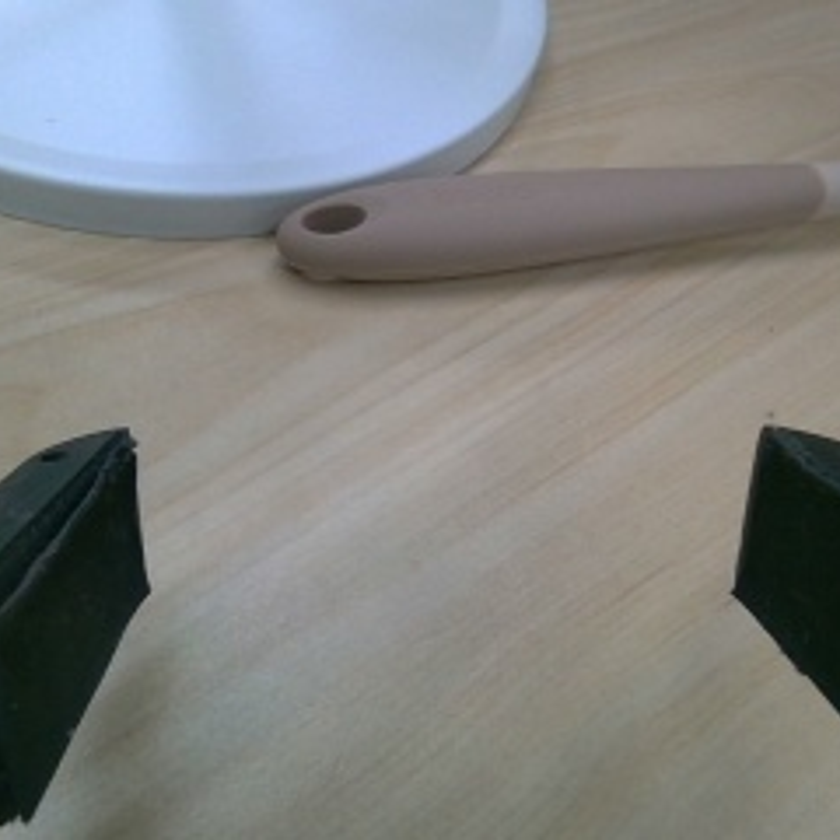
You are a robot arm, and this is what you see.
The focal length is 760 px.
Query: How wide is the handle @ (x=453, y=225) from the gripper's point of view, in centimeters?
Result: 1.9 cm
Query: please estimate depth for the handle @ (x=453, y=225)
(Unit: centimeters)
Result: 16.0 cm
